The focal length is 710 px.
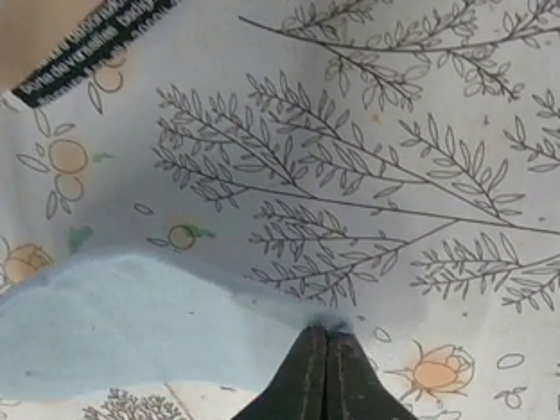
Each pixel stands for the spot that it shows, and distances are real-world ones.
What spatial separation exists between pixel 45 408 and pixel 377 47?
0.176m

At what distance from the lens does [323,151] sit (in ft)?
0.664

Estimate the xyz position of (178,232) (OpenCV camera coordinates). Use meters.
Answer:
(-0.031, 0.007, 0.222)

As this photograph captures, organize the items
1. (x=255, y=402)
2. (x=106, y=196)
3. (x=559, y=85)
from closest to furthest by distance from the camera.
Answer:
(x=255, y=402), (x=559, y=85), (x=106, y=196)

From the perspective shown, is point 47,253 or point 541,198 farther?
point 47,253

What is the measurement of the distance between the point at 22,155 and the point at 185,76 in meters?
0.062

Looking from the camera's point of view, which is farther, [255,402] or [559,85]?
[559,85]

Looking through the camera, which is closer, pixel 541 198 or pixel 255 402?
pixel 255 402

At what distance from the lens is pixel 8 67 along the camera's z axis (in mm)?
166

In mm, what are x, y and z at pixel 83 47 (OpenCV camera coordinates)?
(-42, -34, 156)

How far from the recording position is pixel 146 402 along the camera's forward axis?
0.247m

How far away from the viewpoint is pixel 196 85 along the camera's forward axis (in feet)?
0.677

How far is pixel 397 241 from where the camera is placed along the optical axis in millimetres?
204

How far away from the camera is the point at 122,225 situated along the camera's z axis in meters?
0.227

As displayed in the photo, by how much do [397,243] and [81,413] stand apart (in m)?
0.134

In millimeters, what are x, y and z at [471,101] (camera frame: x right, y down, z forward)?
(51, -29, 187)

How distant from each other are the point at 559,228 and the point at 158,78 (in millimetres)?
122

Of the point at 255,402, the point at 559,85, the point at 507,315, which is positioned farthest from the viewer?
the point at 507,315

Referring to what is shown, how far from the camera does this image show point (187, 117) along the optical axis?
210 millimetres

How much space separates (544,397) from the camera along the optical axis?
0.680 ft

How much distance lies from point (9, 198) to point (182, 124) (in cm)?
6.7

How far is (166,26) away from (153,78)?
1.5cm

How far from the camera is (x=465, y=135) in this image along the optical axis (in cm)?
19.0
